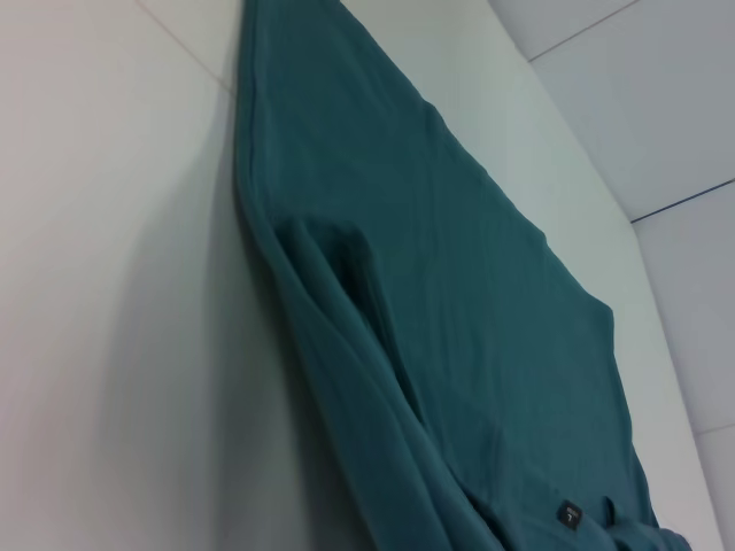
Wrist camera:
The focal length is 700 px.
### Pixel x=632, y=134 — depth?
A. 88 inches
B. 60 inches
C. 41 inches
C.

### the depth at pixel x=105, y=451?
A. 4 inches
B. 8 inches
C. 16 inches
B.

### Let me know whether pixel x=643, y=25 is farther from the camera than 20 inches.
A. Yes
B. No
A.

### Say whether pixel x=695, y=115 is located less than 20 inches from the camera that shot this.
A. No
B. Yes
A.

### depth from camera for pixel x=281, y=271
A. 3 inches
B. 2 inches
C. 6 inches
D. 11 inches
D.

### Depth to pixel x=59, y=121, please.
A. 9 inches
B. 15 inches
A.

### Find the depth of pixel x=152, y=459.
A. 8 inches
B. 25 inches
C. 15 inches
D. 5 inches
A.

